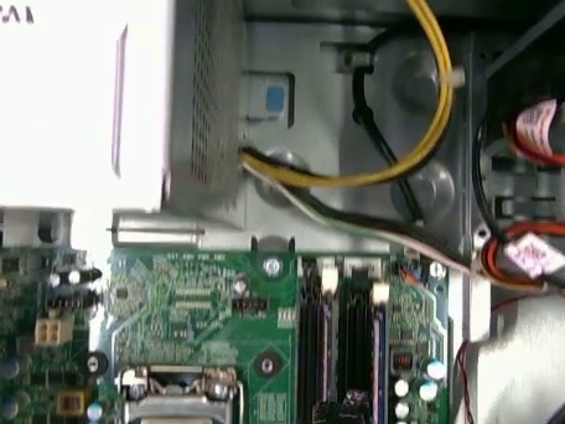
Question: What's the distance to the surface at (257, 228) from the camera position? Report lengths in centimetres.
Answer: ~22.7 centimeters.

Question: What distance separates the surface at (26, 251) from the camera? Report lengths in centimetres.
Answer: ~21.7 centimeters.

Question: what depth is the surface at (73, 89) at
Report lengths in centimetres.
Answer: ~7.7 centimeters.

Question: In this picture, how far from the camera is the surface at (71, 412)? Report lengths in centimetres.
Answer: ~20.4 centimeters.

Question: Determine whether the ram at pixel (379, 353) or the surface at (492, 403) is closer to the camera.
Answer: The ram at pixel (379, 353).

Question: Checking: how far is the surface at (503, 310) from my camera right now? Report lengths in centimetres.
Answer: ~23.1 centimeters.

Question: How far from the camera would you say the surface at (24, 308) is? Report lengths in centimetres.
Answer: ~21.5 centimeters.

